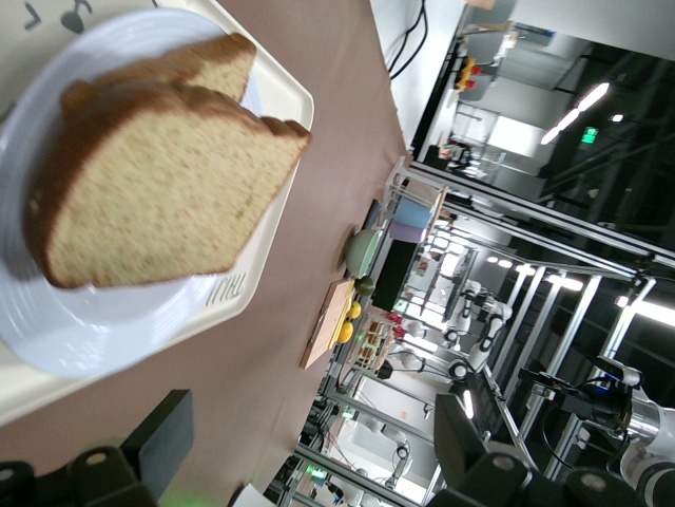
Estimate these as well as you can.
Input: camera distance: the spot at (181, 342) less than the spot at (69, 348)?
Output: no
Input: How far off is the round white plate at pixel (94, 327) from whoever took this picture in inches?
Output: 10.3 inches
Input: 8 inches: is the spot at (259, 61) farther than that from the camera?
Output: yes
